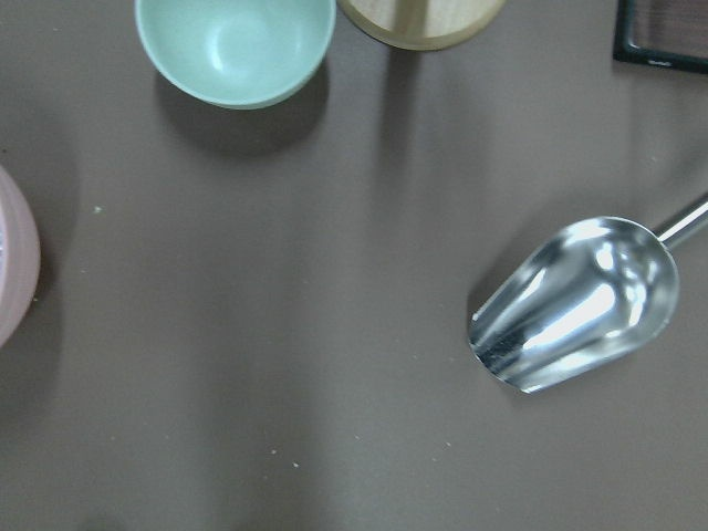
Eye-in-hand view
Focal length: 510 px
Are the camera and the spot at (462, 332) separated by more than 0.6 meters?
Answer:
No.
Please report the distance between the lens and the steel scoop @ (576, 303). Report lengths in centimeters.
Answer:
36.5 centimeters.
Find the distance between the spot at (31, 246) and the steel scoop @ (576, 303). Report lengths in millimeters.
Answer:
367 millimeters.
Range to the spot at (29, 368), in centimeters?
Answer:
38.9 centimeters.
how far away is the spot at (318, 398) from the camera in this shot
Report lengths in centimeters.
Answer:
38.9 centimeters.
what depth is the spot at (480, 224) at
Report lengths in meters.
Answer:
0.394 meters.
